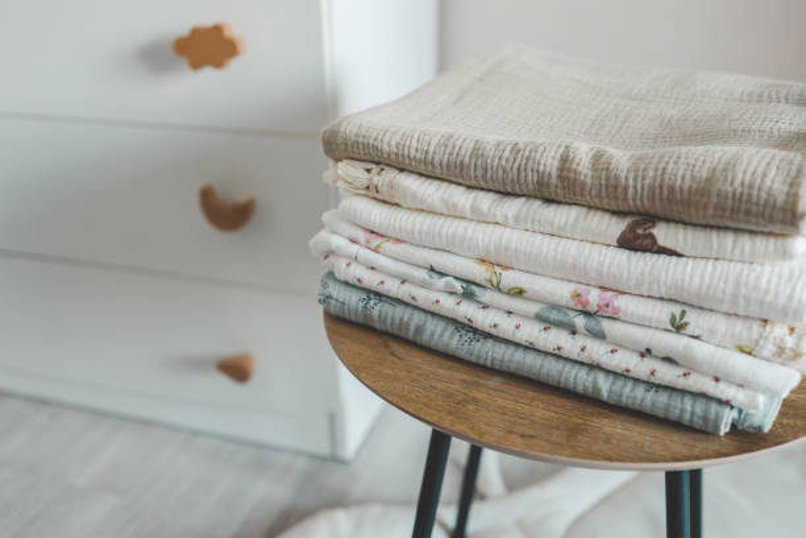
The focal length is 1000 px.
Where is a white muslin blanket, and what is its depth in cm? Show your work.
Position in the image: (582, 321)
Edges: (314, 241), (796, 384)
Size in pixels = sqrt((796 - 314)^2 + (384 - 241)^2) = 503 px
Physical size: about 29.4 cm
Distance from the camera = focal length * physical size / size in pixels = 1000 * 29.4 / 503 = 58.4 cm
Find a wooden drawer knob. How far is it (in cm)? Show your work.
Position in the image: (208, 46)
Edges: (174, 49), (242, 44)
Size in pixels = sqrt((242 - 174)^2 + (49 - 44)^2) = 68 px
Physical size: about 6.1 cm
Distance from the camera = focal length * physical size / size in pixels = 1000 * 6.1 / 68 = 89.7 cm
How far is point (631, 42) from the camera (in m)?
1.06
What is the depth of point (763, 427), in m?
0.57
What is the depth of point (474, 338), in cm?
64.5
